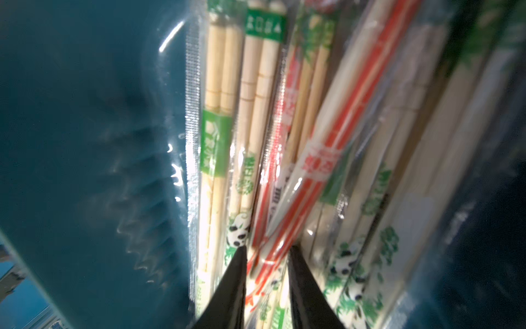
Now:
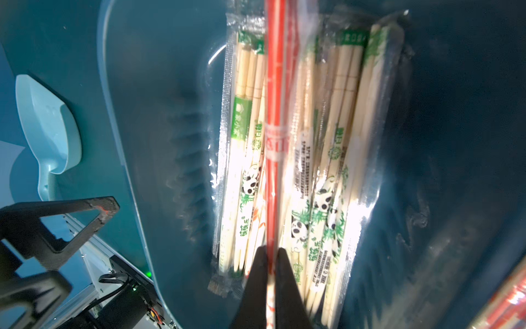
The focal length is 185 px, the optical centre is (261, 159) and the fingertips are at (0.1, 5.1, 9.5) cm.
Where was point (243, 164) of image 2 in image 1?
[223, 209]
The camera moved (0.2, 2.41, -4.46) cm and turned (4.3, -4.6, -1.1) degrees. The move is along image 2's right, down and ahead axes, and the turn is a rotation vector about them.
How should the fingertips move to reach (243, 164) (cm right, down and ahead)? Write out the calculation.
In image 1: (223, 209)
Lens distortion: small
With the camera's turn undone = (223, 209) rotated by (-4.3, 4.6, 1.1) degrees = (236, 223)
Shift in y = 223 - 164 = 59 px
Pixels from centre = 223 - 159 = 64 px
Depth = (focal length · move down - pixels from centre · move ahead) / shift = (185 · 2.41 - 64 · (-4.46)) / 59 = (445.85 - (-285.44)) / 59 = 731.29 / 59 = 12.4 cm
Right of the camera = (x - centre x) · depth / focal length = (243 - 261) · 12.4 / 185 = -1.2 cm
Down from the camera = (y - centre y) · depth / focal length = (164 - 159) · 12.4 / 185 = 0.3 cm
Offset = (right, down, depth) - fingertips = (-1.2, 0.3, 12.4) - (0.1, 5.1, 9.5) = (-1.3, -4.8, 2.9) cm
Between the fingers? no
